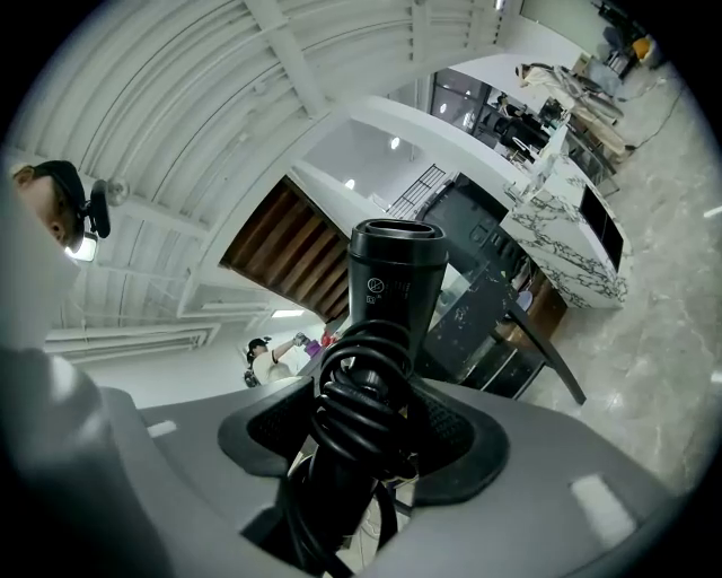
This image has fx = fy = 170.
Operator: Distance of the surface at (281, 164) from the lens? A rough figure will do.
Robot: Looks like 138 cm.
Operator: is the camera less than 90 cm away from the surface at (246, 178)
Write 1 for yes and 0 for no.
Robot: 0
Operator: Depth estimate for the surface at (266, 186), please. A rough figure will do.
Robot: Roughly 145 cm from the viewpoint.
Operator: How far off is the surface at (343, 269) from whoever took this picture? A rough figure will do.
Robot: It's 273 cm away.
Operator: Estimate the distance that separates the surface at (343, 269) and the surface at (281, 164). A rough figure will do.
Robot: About 171 cm apart.
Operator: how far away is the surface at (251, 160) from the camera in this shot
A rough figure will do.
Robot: About 127 cm from the camera.
